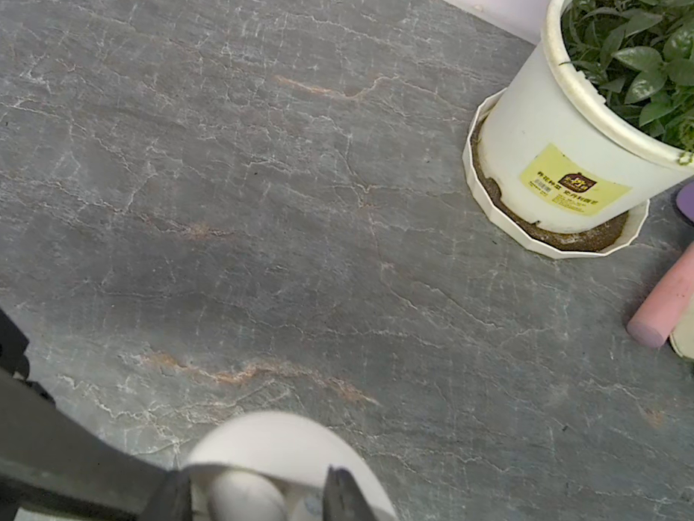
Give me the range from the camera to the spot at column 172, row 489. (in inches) It's about 3.4in away.
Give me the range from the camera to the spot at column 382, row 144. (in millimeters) Around 479mm.
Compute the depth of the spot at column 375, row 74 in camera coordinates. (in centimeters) I'd say 50.7cm.
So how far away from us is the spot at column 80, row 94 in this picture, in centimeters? The spot at column 80, row 94 sits about 41.3cm away.
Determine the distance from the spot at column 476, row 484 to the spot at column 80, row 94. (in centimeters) Around 43.8cm, point to point.
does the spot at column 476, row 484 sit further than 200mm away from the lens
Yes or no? yes
